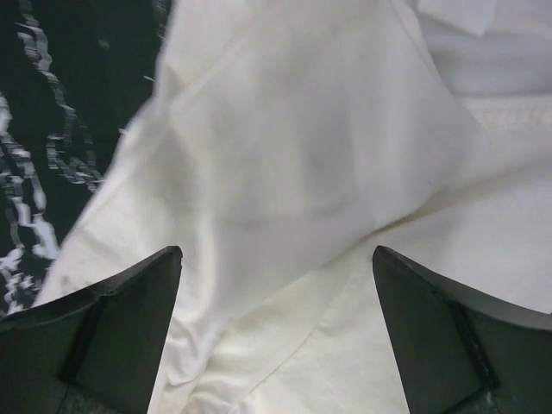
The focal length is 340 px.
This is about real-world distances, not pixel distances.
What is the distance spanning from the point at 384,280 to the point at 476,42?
0.120 meters

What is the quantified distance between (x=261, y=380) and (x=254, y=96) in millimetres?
166

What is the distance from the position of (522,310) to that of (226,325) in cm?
15.8

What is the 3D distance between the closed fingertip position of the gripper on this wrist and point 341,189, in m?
0.054

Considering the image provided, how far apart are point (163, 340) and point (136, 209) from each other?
95mm

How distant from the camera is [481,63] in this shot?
158mm

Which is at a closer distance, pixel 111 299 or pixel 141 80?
pixel 111 299

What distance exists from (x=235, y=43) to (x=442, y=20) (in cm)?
10.1

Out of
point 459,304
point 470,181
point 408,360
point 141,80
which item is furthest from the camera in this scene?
point 141,80

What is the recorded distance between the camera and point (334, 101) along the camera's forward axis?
0.171 m

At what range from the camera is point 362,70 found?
16.7 cm

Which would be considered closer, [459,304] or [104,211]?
[459,304]

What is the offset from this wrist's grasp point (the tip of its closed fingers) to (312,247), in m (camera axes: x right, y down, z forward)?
(0.020, 0.001, 0.036)

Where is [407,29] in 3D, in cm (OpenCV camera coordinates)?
(6.1, -8.7, 16.0)

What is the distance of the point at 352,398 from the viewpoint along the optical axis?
0.645 ft

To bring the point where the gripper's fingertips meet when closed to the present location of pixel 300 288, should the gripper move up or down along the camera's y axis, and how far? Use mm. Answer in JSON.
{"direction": "down", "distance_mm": 25}

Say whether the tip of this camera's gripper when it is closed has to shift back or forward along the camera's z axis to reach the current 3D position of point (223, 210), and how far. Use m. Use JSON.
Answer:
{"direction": "forward", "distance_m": 0.040}

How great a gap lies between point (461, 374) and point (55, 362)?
0.089m

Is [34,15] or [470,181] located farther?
[34,15]

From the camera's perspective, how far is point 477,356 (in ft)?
0.238

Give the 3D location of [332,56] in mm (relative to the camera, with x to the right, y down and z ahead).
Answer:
(26, -77, 168)

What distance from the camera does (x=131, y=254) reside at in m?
0.205

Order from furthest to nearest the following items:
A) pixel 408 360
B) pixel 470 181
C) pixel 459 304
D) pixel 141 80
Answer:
pixel 141 80, pixel 470 181, pixel 408 360, pixel 459 304

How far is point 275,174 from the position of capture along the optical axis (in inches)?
7.14

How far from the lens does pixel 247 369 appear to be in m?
0.205

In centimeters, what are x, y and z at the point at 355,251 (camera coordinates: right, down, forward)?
(4.1, 2.2, 18.2)

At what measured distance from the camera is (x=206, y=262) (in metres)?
0.196
